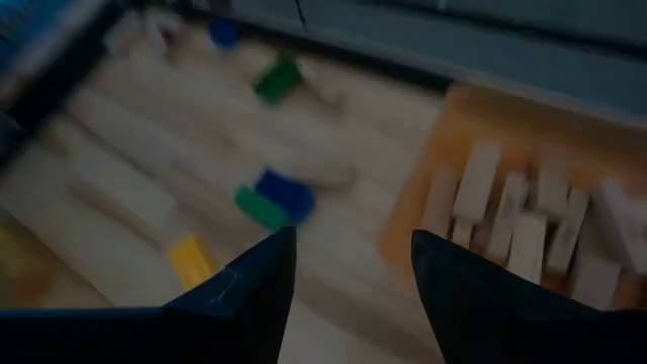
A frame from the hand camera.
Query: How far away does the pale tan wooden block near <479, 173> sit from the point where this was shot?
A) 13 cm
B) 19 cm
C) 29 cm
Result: C) 29 cm
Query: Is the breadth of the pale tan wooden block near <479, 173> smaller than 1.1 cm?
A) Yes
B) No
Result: B) No
